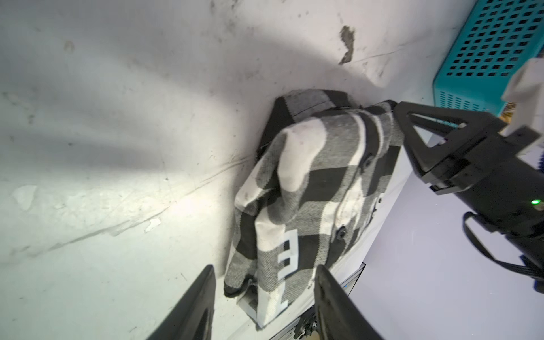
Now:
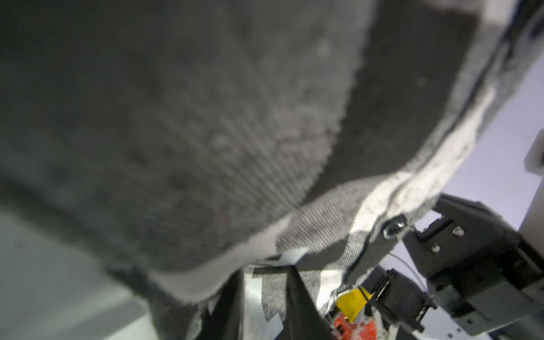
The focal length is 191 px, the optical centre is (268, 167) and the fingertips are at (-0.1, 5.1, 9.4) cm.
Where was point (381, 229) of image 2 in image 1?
[336, 235]
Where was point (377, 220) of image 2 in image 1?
[332, 228]
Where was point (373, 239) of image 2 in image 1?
[332, 240]
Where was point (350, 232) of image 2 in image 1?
[319, 233]
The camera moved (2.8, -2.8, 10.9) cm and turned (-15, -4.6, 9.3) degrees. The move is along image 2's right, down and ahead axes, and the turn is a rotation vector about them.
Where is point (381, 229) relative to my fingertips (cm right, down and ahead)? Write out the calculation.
Match in image 1: (336, 235)
Lens distortion: small, but non-square pixels can throw off triangulation
Estimated depth ≈ 9.8 cm
Right of the camera ≈ 5.8 cm
Down from the camera ≈ 3.0 cm
Offset = (right, down, depth) − fingertips = (5.8, 3.0, 9.8) − (-0.1, 5.1, 9.4) = (5.9, -2.1, 0.4) cm
Is that point where the fingertips would close? no
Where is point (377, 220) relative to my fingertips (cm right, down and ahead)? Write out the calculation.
Match in image 1: (332, 228)
Lens distortion: small
Without the rotation = (332, 228) rotated by (15, 4.6, -9.3) degrees = (352, 165)
Disparity in y = 165 − 220 = -55 px
Pixels from centre = 165 − 167 = -2 px
Depth = (focal length × move down − pixels from centre × move ahead) ÷ disparity = (191 × (-2.8) − (-2) × 10.9) ÷ (-55) = (-534.8 − (-21.8)) ÷ (-55) = -513 ÷ (-55) = 9.3 cm
Right of the camera ≈ 5.3 cm
Down from the camera ≈ 2.4 cm
Offset = (right, down, depth) − fingertips = (5.3, 2.4, 9.3) − (-0.1, 5.1, 9.4) = (5.4, -2.7, -0.1) cm
Is that point where the fingertips would close? no
